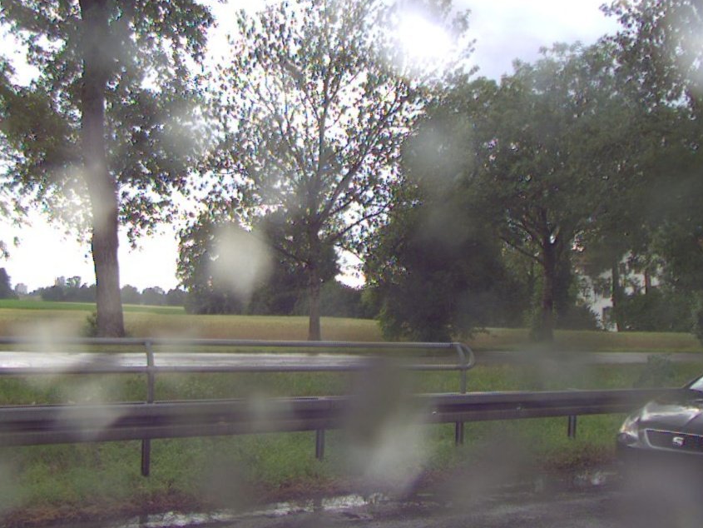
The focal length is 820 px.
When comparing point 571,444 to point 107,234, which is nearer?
point 571,444

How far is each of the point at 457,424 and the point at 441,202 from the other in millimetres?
19422

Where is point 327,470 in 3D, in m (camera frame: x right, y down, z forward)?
(-0.23, 1.88, 7.71)

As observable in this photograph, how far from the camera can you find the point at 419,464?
840 cm

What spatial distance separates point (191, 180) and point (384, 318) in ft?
31.4

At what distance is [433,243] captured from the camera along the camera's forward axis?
34.1 metres

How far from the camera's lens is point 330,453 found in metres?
8.39

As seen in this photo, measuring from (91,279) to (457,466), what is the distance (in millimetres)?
18888

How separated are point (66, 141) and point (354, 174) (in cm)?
911

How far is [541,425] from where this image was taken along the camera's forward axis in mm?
11730

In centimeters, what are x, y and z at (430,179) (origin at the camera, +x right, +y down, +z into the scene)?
(321, -337, 3542)

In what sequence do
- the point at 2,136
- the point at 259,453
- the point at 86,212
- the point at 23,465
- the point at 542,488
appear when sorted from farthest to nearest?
the point at 86,212 > the point at 2,136 > the point at 542,488 > the point at 259,453 > the point at 23,465

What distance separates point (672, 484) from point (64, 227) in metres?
21.6

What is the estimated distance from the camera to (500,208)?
1357 inches

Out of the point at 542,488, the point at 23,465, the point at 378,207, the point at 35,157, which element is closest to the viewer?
the point at 23,465

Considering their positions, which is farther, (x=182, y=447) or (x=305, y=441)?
(x=305, y=441)

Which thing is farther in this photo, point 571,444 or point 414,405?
point 571,444

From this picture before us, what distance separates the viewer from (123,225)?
26.3 m

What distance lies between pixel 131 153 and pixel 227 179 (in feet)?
23.0

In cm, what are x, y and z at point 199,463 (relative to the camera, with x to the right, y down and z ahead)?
(-146, 182, 759)

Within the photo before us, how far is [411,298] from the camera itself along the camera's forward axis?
1362 inches

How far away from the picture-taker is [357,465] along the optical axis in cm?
814

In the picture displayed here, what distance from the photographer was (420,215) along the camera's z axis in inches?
1155
